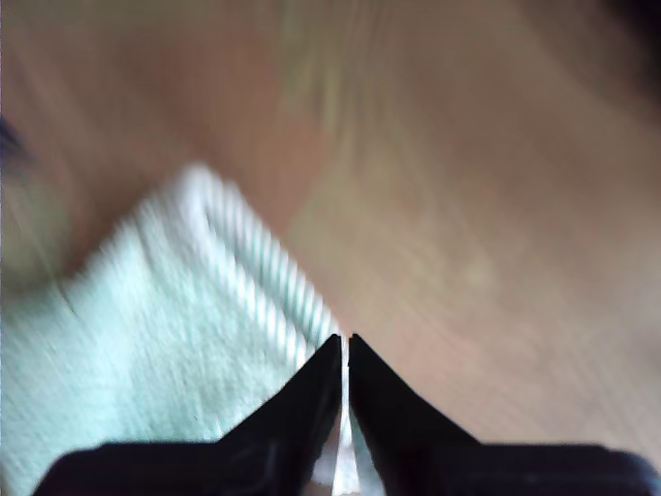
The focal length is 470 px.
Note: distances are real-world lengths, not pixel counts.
Going straight from the point at (517,23) to the point at (615,415) covers 212 millimetres.
The point at (517,23) appears at a camera distance of 261 millimetres.
The estimated depth of the point at (75,223) from the camera is 230 millimetres.
